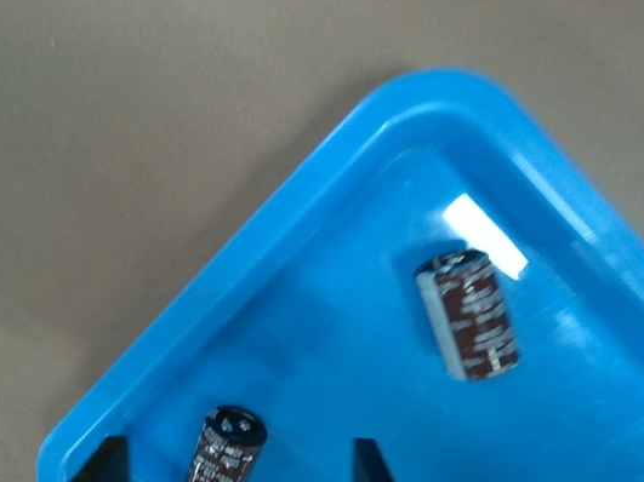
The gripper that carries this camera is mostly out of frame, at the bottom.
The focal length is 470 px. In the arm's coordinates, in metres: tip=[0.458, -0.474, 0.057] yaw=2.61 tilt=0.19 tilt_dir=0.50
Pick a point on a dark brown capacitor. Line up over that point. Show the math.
Dark brown capacitor: pixel (232, 439)
Going straight down, the gripper lands at: (260, 392)
Gap right in the image ≈ -0.010 m
Gap up in the image ≈ -0.012 m
Image right, in the arm's axes = (cos(yaw), sin(yaw)) = (cos(2.61), sin(2.61)) = (-0.862, 0.507)
Image up, in the arm's axes = (-sin(yaw), cos(yaw)) = (-0.507, -0.862)
Move = gap right · image right + gap up · image up = -0.010 · (-0.862, 0.507) + (-0.012) · (-0.507, -0.862) = (0.015, 0.005) m
Goal = tip + move = (0.458, -0.474) + (0.015, 0.005) = (0.473, -0.469) m
Distance to move = √(0.015² + 0.005²) = 0.016 m
Already lined up (within 0.02 m)? 0.016 < 0.02, so yes
